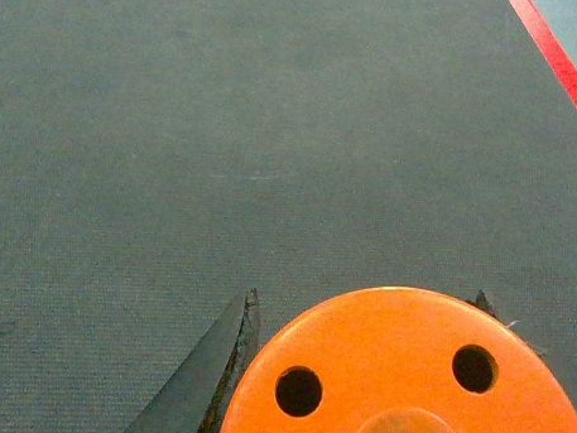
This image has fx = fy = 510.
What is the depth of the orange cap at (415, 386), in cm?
6.9
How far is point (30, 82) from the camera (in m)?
0.393
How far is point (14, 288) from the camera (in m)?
0.268
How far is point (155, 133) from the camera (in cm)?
36.4
